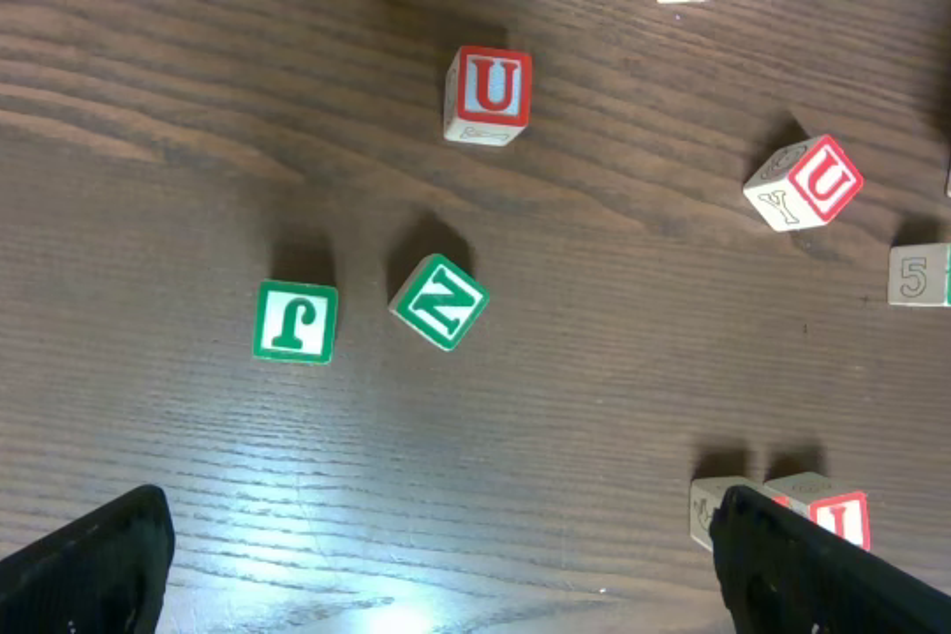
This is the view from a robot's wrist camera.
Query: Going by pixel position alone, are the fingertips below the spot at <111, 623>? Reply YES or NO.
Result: NO
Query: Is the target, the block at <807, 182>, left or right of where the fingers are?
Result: right
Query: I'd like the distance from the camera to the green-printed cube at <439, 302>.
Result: 22.9 cm
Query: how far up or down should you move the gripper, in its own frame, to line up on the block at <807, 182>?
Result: up: 1.5 cm
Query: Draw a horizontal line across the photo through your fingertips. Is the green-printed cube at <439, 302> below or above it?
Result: above
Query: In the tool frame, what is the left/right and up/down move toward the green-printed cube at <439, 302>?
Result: right: 0.1 cm / down: 2.3 cm
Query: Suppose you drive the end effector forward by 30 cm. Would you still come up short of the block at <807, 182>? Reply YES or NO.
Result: NO
